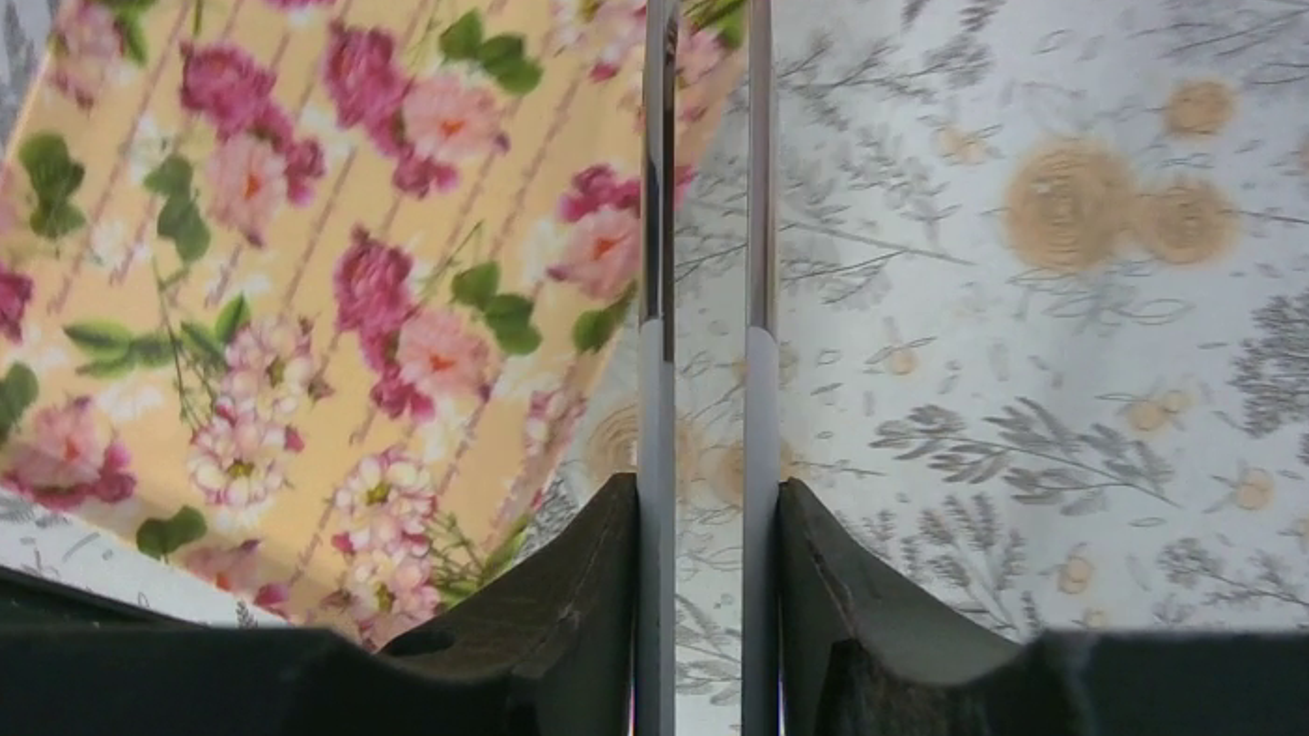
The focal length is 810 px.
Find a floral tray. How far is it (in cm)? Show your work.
Pixel: (295, 286)
Edge pixels: (23, 113), (610, 334)
Apparent size = sqrt((610 - 23)^2 + (334 - 113)^2) = 627 px
Physical size: about 21.0 cm
Depth = focal length * physical size / apparent size = 810 * 21.0 / 627 = 27.1 cm
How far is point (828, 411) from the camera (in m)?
0.286
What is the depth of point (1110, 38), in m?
0.274
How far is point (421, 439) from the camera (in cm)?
28.5
